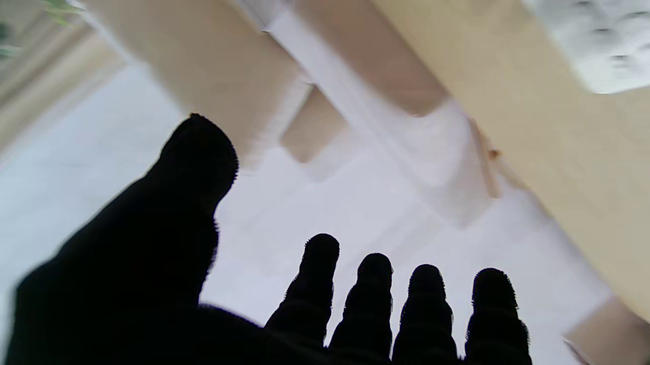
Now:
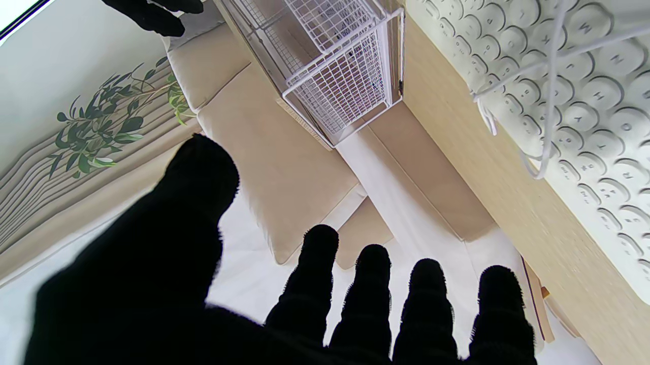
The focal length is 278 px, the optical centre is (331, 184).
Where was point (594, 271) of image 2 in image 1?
[547, 91]
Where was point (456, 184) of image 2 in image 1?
[406, 55]
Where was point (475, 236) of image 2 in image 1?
[428, 110]
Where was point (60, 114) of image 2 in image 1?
out of view
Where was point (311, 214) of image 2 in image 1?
[255, 113]
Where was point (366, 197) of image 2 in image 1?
[313, 85]
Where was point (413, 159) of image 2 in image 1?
[358, 31]
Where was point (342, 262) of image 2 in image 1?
[300, 157]
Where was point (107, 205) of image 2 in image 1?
[1, 142]
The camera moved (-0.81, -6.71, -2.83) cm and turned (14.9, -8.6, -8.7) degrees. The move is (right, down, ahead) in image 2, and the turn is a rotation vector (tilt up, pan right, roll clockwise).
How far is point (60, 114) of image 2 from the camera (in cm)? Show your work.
Match in image 1: out of view, so can't triangulate
Depth: about 67.7 cm
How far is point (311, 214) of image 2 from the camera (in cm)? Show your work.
Match in image 1: (255, 113)
Lens distortion: small
Corrected for the turn = (255, 113) rotated by (-14.9, 8.6, 8.7) degrees = (306, 181)
Disparity in y = 181 - 214 = -33 px
Pixels from centre = 181 - 184 = -3 px
Depth = (focal length * move down - pixels from centre * move ahead) / disparity = (278 * (-6.71) - (-3) * (-2.83)) / (-33) = (-1865.38 - 8.49) / (-33) = -1873.87 / (-33) = 56.8 cm
